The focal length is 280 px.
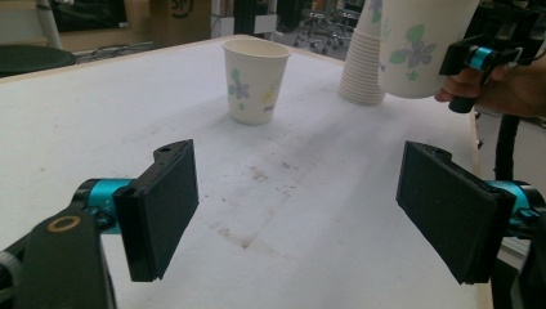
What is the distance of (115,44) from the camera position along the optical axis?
8.054 feet

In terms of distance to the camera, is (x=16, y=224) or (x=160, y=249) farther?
(x=16, y=224)

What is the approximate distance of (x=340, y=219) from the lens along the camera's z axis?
0.217 meters

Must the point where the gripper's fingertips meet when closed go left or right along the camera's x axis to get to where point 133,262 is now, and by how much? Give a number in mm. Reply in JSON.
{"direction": "left", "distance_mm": 45}

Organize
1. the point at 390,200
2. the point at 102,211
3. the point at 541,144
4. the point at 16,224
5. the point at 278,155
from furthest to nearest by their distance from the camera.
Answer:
the point at 541,144
the point at 278,155
the point at 390,200
the point at 16,224
the point at 102,211

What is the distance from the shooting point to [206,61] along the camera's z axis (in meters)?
0.492

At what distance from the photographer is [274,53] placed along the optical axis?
321 mm

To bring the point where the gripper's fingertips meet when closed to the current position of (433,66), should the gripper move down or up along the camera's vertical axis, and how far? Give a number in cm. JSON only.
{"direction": "up", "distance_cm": 7.6}

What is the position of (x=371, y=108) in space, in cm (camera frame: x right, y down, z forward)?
(14.4, -6.7, 40.9)

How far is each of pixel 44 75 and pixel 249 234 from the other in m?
0.366

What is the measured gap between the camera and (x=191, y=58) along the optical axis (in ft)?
1.621

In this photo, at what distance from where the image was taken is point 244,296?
15.8cm

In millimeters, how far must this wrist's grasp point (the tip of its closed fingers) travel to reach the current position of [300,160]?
163

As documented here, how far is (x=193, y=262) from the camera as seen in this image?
17.2cm

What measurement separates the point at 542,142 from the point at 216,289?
2.730m

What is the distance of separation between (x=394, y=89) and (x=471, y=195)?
18.6 cm

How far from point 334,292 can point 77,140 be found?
0.835 feet

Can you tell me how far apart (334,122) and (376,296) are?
224 mm

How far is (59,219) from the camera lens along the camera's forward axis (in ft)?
0.204

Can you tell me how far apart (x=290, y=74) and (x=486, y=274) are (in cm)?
45.5

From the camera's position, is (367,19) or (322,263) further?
(367,19)

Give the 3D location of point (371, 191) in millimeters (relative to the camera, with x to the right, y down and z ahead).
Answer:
(88, 33, 251)

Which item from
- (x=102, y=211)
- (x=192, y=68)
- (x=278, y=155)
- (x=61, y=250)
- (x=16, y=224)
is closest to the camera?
(x=61, y=250)

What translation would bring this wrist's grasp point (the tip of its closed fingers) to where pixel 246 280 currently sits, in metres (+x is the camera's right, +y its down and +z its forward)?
(-0.025, 0.068, 0.053)

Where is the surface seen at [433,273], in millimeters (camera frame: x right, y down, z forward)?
(108, 81, 188)

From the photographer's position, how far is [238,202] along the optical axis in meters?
0.218

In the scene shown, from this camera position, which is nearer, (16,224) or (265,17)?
(16,224)
